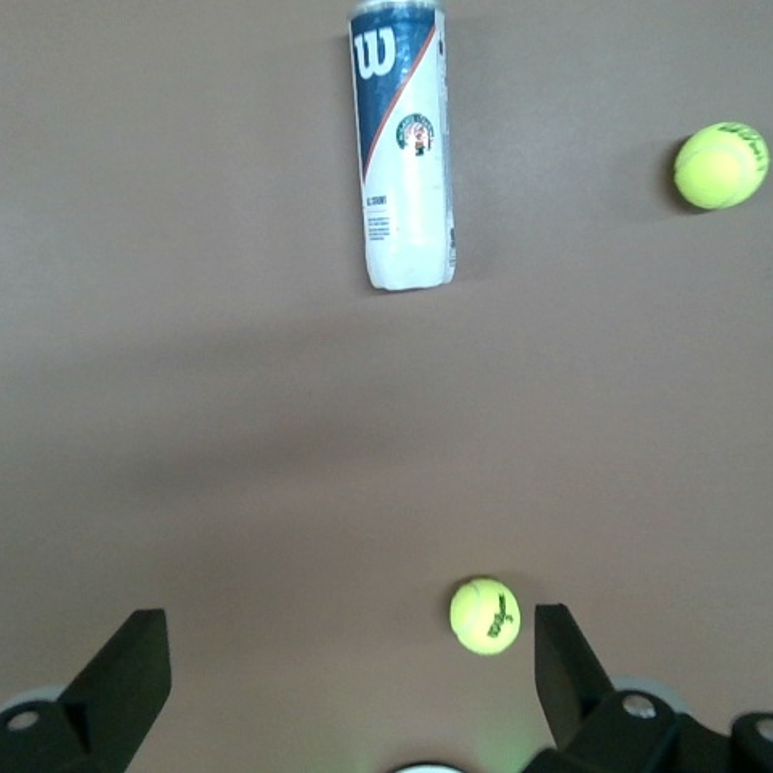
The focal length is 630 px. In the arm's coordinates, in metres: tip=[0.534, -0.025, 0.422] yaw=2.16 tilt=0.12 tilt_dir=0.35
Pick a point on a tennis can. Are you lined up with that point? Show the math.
Tennis can: pixel (401, 145)
Spot straight below the gripper: (389, 350)
Offset right in the image ≈ 0.013 m
Offset up in the image ≈ 0.167 m
Image right, in the arm's axes = (cos(yaw), sin(yaw)) = (cos(2.16), sin(2.16)) = (-0.556, 0.831)
Image up, in the arm's axes = (-sin(yaw), cos(yaw)) = (-0.831, -0.556)
Move = offset right × image right + offset up × image up = 0.013 × (-0.556, 0.831) + 0.167 × (-0.831, -0.556) = (-0.146, -0.082) m
New position = tip + move = (0.534, -0.025) + (-0.146, -0.082) = (0.388, -0.107) m
Distance to move = √((-0.146)² + (-0.082)²) = 0.167 m
Lined up (within 0.02 m)? 0.167 ≥ 0.02, so no
